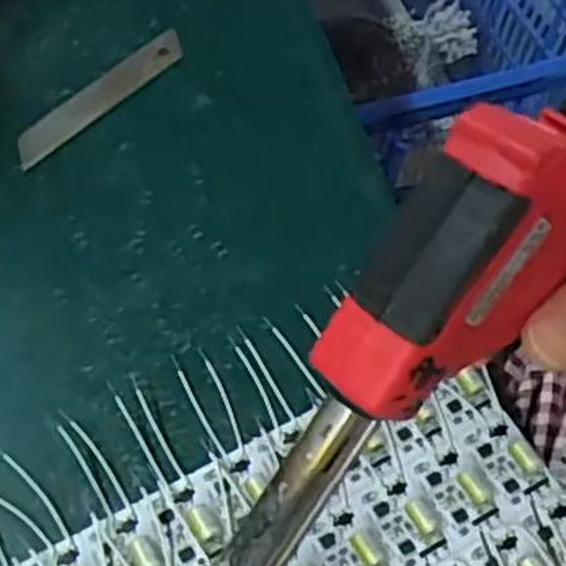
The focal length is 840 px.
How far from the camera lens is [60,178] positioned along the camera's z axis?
36.7 cm

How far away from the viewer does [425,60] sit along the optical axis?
1.200 meters

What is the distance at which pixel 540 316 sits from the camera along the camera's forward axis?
9.56 inches

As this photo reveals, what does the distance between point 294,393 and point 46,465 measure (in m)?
0.095

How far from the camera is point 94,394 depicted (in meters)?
0.316

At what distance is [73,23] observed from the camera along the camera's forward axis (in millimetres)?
410

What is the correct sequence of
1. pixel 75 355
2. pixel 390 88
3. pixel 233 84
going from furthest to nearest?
pixel 390 88 → pixel 233 84 → pixel 75 355

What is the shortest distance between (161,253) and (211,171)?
0.159 feet

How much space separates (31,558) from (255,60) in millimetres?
250

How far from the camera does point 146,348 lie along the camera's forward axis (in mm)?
328

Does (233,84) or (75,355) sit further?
(233,84)

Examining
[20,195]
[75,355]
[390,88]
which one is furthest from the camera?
[390,88]

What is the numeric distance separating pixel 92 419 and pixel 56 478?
0.026 m

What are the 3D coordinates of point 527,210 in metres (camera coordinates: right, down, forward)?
(0.059, -0.017, 0.206)

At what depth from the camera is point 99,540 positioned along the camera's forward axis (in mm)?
287

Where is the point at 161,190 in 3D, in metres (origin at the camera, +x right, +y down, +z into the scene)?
(-0.052, -0.040, 0.365)

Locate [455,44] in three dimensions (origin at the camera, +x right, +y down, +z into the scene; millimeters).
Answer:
(226, -313, 1131)

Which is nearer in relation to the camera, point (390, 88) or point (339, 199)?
point (339, 199)

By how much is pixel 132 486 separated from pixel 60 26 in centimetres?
23.2

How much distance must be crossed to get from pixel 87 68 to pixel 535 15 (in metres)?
0.834

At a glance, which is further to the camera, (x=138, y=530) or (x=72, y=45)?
(x=72, y=45)

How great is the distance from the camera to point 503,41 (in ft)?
3.710

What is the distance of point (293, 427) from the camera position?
1.022 ft
